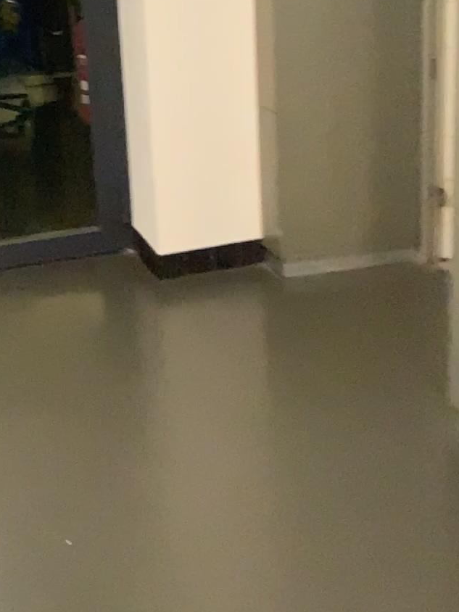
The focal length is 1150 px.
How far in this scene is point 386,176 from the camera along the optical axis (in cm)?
394

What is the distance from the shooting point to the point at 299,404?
308cm

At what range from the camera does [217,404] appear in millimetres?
3087

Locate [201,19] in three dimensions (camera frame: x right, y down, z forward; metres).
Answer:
(-0.09, -0.94, 3.71)

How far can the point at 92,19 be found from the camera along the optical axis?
3878 millimetres

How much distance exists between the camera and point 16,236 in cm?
419

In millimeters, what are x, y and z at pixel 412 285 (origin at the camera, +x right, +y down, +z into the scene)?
(607, -73, 3900)

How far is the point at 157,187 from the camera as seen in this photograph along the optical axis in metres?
3.87

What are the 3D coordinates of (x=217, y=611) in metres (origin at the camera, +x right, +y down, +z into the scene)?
(-0.03, 0.58, 2.30)

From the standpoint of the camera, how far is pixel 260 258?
13.3ft

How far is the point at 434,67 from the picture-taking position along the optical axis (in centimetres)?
372

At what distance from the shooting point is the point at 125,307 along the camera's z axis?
3.73m
